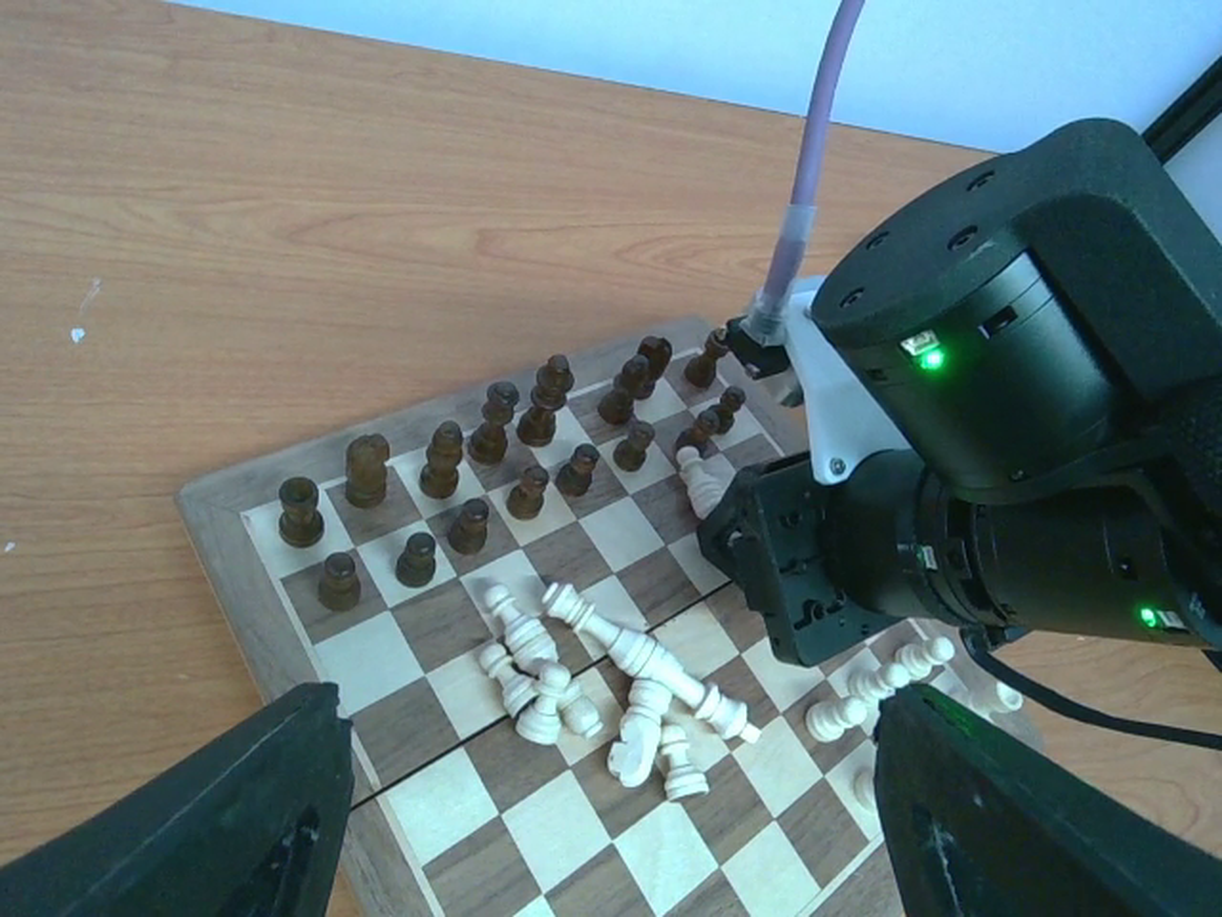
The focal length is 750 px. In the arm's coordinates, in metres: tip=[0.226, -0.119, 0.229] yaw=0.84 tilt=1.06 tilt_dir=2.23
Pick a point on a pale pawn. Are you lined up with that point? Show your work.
Pale pawn: at (829, 717)
Spot straight below the gripper: (434, 878)
Offset right in the image ≈ 0.155 m
Offset up in the image ≈ 0.064 m
Image right, in the arm's axes = (cos(yaw), sin(yaw)) = (cos(0.84), sin(0.84)) = (0.667, 0.745)
Image up, in the arm's axes = (-sin(yaw), cos(yaw)) = (-0.745, 0.667)
Move = offset right × image right + offset up × image up = 0.155 × (0.667, 0.745) + 0.064 × (-0.745, 0.667) = (0.056, 0.158) m
Target = tip + move = (0.226, -0.119) + (0.056, 0.158) = (0.282, 0.039) m
Length of the move = √(0.056² + 0.158²) = 0.168 m
Lined up (within 0.02 m)? 0.168 ≥ 0.02, so no
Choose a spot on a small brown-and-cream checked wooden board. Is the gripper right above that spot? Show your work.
Small brown-and-cream checked wooden board: at (485, 822)
Spot straight below the gripper: (434, 878)
Offset right in the image ≈ 0.016 m
Offset up in the image ≈ 0.018 m
Image right, in the arm's axes = (cos(yaw), sin(yaw)) = (cos(0.84), sin(0.84)) = (0.667, 0.745)
Image up, in the arm's axes = (-sin(yaw), cos(yaw)) = (-0.745, 0.667)
Move = offset right × image right + offset up × image up = 0.016 × (0.667, 0.745) + 0.018 × (-0.745, 0.667) = (-0.003, 0.024) m
Target = tip + move = (0.226, -0.119) + (-0.003, 0.024) = (0.223, -0.095) m
Length of the move = √((-0.003)² + 0.024²) = 0.024 m
Lined up (within 0.02 m)? 0.024 ≥ 0.02, so no
